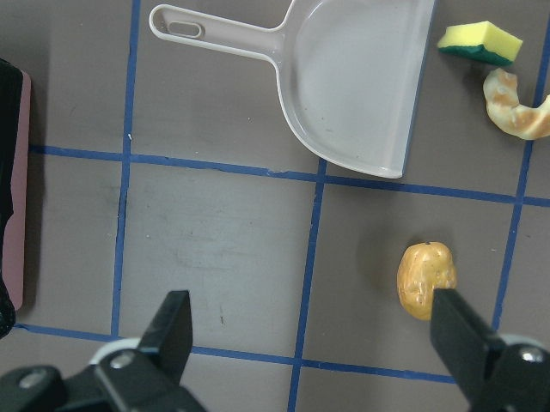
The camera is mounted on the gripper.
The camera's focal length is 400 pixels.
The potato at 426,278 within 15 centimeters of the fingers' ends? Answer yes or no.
No
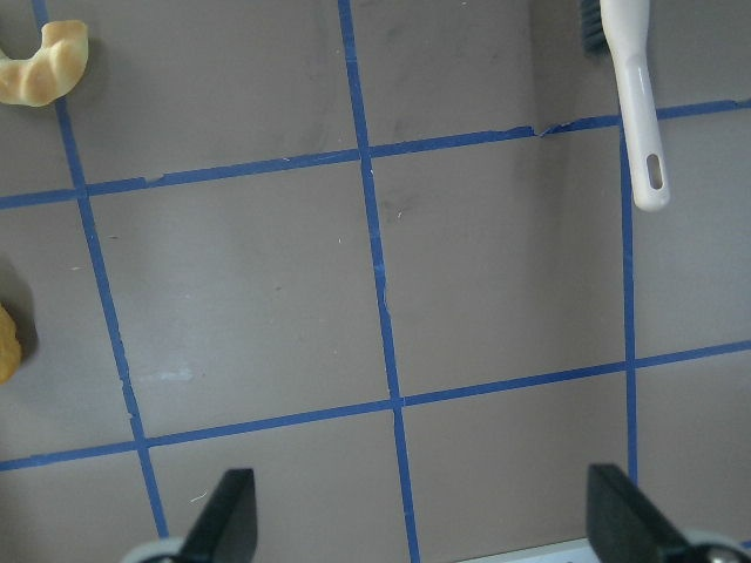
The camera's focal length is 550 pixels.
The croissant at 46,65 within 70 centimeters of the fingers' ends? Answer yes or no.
Yes
